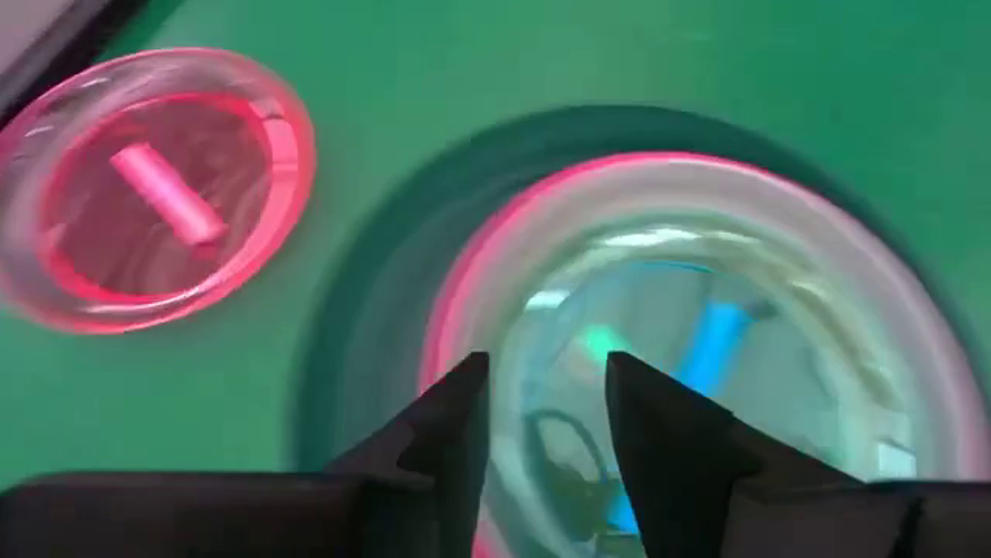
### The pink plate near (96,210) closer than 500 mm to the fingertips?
yep

